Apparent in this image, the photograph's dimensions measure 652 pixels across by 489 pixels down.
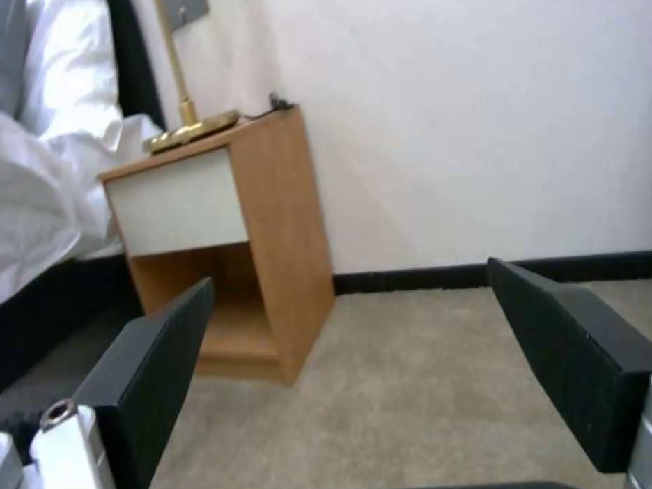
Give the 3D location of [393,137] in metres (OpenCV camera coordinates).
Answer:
(0.164, -0.197, 0.845)

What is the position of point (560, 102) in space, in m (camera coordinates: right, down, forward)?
(0.476, -0.218, 0.696)

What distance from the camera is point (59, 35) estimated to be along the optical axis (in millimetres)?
865

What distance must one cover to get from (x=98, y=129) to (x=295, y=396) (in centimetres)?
71.1

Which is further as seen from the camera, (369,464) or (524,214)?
(524,214)

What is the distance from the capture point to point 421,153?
0.831 m

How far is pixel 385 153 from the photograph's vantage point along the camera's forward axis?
0.864m

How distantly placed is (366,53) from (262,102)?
0.305m

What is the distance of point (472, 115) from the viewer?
763 millimetres

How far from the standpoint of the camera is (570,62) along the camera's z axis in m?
0.669

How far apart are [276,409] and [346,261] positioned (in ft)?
1.279

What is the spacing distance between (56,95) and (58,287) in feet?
1.241

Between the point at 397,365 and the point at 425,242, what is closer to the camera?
the point at 397,365

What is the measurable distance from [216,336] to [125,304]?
376 mm

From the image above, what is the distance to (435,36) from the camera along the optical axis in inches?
29.23

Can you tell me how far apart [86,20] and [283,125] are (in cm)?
59.4

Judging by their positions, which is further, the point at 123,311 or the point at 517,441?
the point at 123,311

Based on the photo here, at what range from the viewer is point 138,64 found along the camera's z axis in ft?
3.362

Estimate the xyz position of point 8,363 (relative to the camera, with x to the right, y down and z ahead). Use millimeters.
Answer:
(-634, 179, 686)

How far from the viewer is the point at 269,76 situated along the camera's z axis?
91.5 centimetres

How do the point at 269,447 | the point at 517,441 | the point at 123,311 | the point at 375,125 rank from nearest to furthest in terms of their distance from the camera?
1. the point at 517,441
2. the point at 269,447
3. the point at 375,125
4. the point at 123,311

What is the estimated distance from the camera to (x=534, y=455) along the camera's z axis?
507mm

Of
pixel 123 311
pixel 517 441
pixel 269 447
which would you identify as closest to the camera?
pixel 517 441
